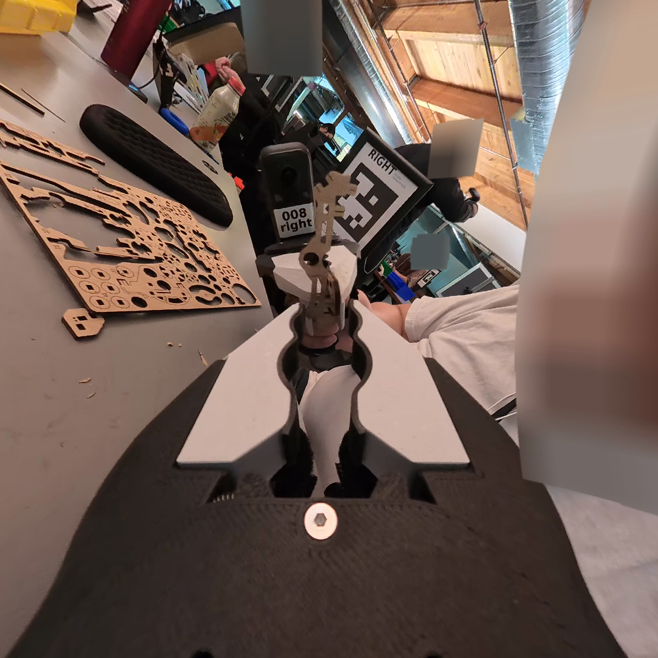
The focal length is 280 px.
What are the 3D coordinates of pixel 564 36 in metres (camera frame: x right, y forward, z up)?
(1.699, 1.990, 2.106)

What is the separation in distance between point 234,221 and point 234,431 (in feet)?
1.499

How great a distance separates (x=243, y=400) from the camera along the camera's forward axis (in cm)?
7.9

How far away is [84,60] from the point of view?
43.7 centimetres

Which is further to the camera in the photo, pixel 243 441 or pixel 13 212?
pixel 13 212

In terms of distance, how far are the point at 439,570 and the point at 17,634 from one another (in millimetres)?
126

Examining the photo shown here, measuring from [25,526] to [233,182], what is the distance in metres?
0.669

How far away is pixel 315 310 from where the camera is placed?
15.1 cm

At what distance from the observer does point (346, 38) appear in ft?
16.005

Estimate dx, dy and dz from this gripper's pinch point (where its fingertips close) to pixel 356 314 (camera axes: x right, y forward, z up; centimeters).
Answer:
(1.3, -3.3, -0.8)

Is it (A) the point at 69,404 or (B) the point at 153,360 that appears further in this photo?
(B) the point at 153,360

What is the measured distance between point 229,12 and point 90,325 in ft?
3.898

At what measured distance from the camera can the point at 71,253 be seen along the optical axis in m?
0.182

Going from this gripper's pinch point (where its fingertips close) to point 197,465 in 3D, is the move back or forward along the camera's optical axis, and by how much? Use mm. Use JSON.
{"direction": "back", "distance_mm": 89}

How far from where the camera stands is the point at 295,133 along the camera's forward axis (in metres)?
1.375

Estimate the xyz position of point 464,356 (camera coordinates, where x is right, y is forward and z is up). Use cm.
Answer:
(16.9, 34.4, -3.4)

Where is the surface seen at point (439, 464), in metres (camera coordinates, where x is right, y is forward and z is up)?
(0.025, 0.063, -0.031)

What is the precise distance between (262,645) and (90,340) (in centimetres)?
17.4

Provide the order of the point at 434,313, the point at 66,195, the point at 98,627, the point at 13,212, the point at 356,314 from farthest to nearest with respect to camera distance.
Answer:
1. the point at 434,313
2. the point at 66,195
3. the point at 13,212
4. the point at 356,314
5. the point at 98,627

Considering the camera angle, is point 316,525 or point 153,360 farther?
point 153,360

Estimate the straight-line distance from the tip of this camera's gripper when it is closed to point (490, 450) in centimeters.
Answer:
10.5

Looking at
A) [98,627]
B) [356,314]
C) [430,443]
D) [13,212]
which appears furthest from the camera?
[13,212]

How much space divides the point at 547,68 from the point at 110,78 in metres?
3.107

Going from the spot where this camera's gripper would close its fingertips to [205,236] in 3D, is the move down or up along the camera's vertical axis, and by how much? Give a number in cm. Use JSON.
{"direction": "up", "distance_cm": 9.7}

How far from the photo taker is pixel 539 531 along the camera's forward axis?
0.052 meters

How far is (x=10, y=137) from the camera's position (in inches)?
8.21

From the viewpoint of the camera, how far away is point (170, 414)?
0.246ft
